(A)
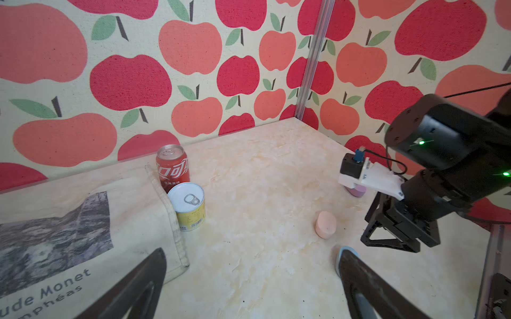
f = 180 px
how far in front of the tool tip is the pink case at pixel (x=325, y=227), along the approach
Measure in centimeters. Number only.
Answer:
22.1
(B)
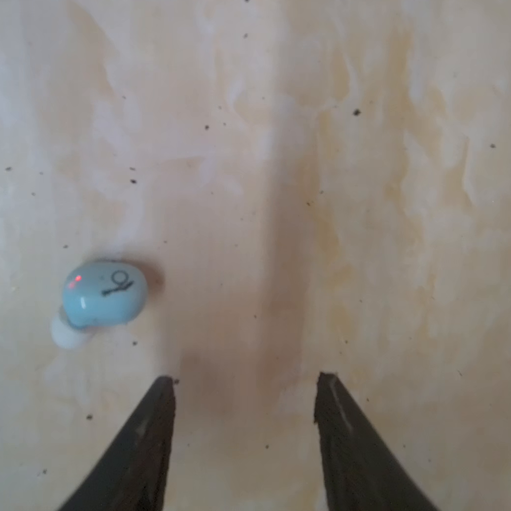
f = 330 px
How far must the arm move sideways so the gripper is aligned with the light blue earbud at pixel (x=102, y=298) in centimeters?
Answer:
left: 3.7
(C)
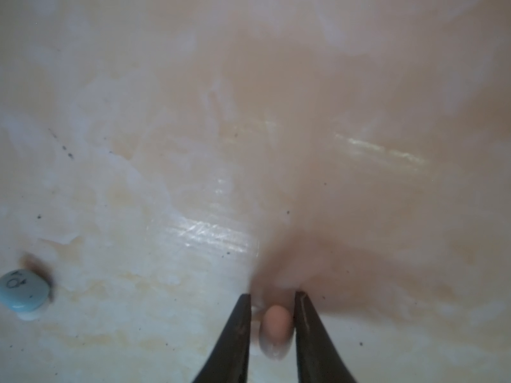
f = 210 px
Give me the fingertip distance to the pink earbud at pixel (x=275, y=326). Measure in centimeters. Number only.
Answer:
0.7
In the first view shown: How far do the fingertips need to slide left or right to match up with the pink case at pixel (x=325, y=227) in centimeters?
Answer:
right: 16.1
